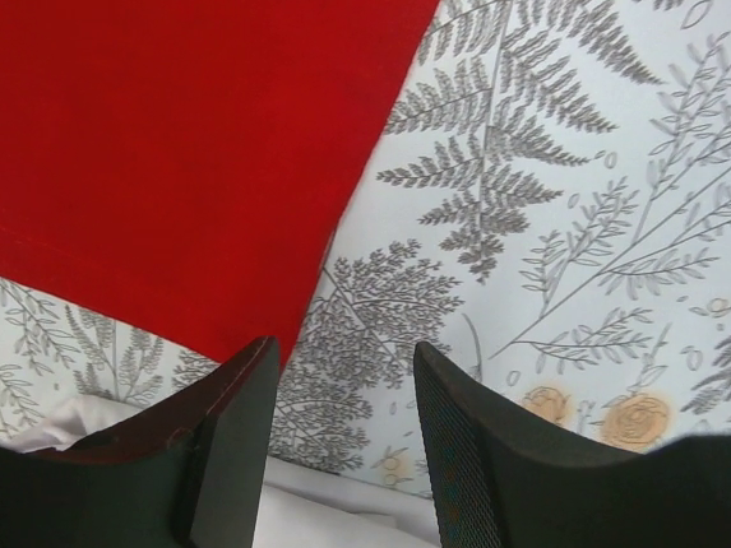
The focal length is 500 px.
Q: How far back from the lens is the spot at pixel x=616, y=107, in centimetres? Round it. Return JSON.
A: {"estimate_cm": 16}
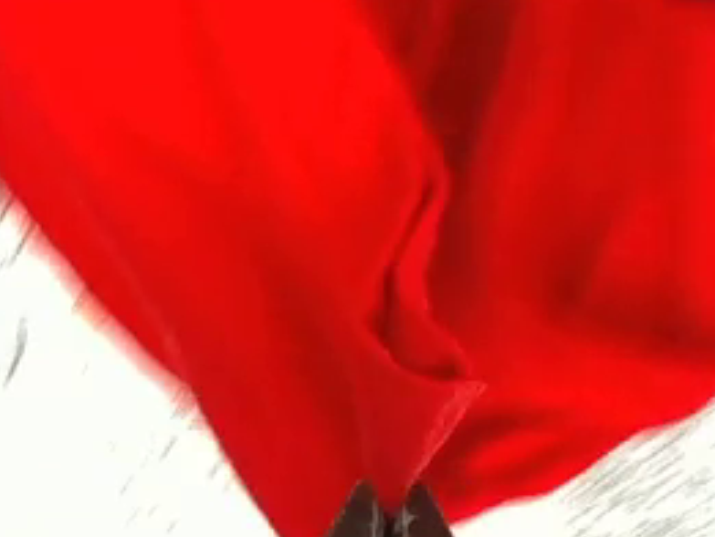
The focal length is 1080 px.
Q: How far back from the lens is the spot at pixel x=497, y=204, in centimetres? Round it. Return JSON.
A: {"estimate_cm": 25}
